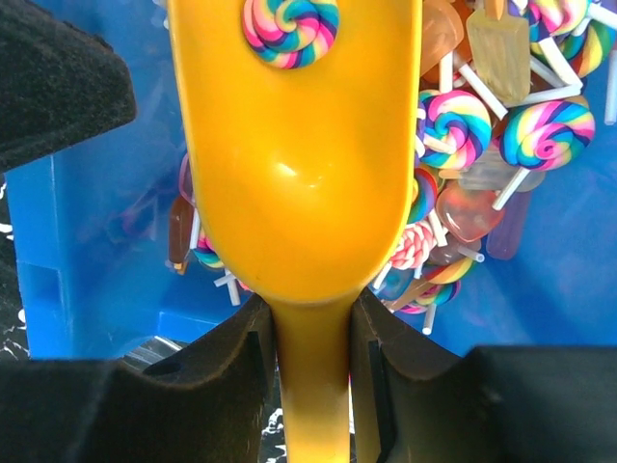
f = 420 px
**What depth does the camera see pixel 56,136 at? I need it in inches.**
2.9 in

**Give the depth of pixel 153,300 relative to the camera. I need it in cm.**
17.2 cm

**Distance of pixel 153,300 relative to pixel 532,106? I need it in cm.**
15.2 cm

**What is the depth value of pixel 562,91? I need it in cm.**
11.1 cm

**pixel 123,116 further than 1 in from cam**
Yes

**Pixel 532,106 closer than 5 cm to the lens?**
No

